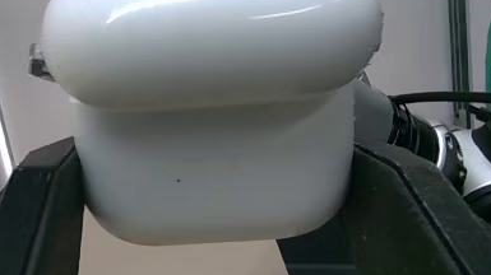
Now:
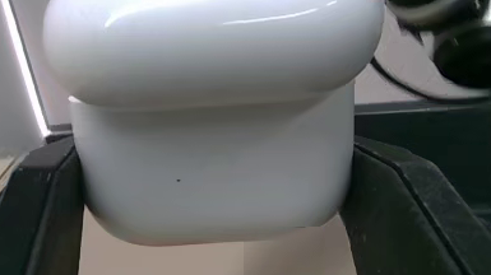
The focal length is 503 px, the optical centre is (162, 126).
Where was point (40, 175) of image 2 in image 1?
on the gripper
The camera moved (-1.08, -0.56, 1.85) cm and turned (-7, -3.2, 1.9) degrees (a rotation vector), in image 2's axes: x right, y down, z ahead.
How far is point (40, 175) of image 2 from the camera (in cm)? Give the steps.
Same point in image 1: it moves with the camera, so can't triangulate
Depth ≈ 8.1 cm
